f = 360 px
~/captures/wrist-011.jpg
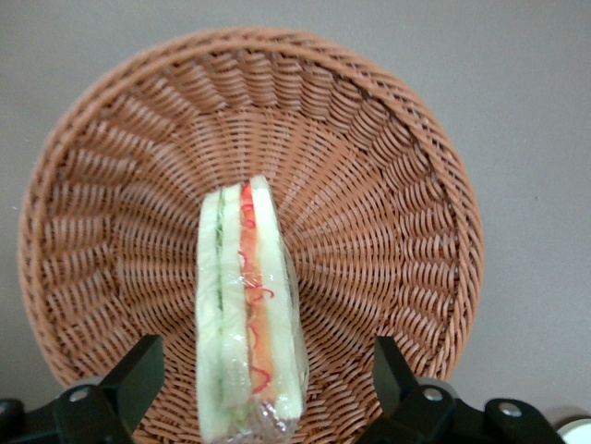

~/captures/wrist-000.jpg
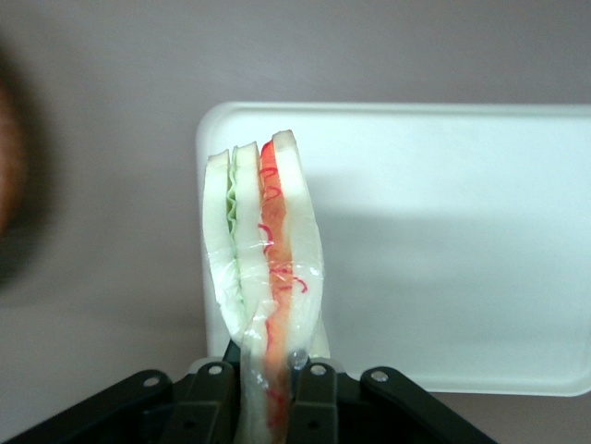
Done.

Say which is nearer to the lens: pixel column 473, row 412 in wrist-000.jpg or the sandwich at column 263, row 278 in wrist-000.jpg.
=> The sandwich at column 263, row 278 in wrist-000.jpg is the nearer one.
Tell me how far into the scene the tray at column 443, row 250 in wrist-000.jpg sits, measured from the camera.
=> About 0.330m.
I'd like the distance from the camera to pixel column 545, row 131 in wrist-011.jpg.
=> I'd estimate 0.274m.
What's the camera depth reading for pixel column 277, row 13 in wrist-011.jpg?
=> It's 0.260m away.
